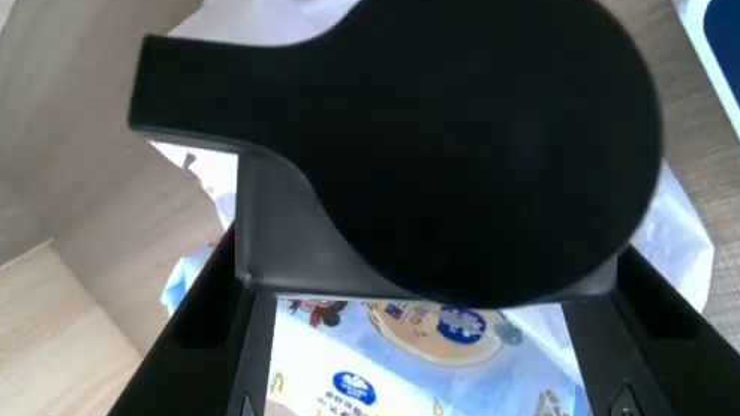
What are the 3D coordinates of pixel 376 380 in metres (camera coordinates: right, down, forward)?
(0.003, 0.084, 0.232)

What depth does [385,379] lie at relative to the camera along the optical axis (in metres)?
0.230

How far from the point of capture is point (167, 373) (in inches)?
2.93

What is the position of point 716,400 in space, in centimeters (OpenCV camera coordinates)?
(5.0, 2.8, 6.9)

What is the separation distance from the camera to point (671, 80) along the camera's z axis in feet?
0.622

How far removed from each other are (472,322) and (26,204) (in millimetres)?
490

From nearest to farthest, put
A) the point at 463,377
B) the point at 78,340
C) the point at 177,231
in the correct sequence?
the point at 463,377, the point at 177,231, the point at 78,340

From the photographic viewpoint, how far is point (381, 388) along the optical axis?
0.232 meters

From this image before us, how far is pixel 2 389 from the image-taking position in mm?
468

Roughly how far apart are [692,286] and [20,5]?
418 mm

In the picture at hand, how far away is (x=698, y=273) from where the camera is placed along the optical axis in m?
0.212

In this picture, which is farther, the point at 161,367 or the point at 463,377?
the point at 463,377

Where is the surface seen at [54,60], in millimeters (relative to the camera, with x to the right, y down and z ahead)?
(-240, -112, 369)

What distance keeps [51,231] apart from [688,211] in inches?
22.03

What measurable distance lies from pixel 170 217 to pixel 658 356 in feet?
1.241

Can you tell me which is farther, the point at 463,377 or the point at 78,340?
the point at 78,340

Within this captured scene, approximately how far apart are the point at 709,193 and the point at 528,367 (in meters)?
0.113

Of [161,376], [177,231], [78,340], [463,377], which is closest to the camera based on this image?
[161,376]

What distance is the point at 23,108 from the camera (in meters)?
0.421

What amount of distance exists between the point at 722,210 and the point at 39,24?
16.79 inches

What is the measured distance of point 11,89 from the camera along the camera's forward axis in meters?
0.407

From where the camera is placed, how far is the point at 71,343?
0.522 metres

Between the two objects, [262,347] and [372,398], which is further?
[372,398]
